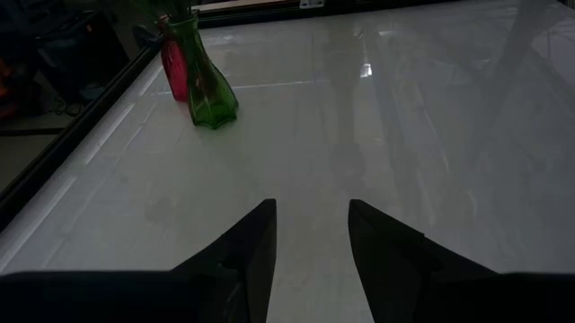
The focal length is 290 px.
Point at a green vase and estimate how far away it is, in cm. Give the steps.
Pixel: (212, 102)
Edge pixels: (174, 22), (221, 125)
Size in pixels = √((221 - 174)² + (125 - 22)²) = 113 px
Physical size ≈ 12.5 cm
Distance from the camera = focal length × physical size / size in pixels = 290 × 12.5 / 113 = 32.1 cm
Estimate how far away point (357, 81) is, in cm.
40.8
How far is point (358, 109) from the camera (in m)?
0.36
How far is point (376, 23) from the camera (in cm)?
53.5
